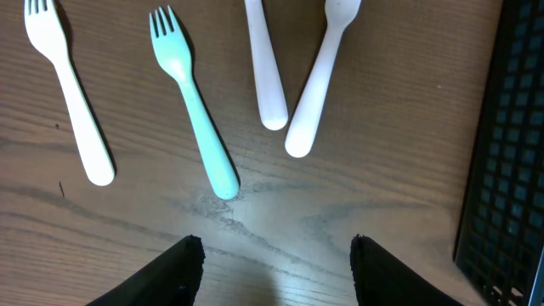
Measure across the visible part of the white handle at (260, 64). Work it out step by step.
Physical size ≈ 1.7 cm
Opposite edges: (253, 66), (275, 62)
Apparent size = √((275 - 253)² + (66 - 62)²) = 22 px
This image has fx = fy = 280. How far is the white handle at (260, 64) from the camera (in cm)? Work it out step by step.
Distance = focal length · physical size / apparent size = 280 · 1.7 / 22 = 21.6 cm
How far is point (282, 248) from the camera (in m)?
0.247
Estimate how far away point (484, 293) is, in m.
0.210
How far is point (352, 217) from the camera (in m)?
0.242
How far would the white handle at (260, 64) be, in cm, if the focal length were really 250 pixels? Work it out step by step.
Distance = focal length · physical size / apparent size = 250 · 1.7 / 22 = 19.3 cm
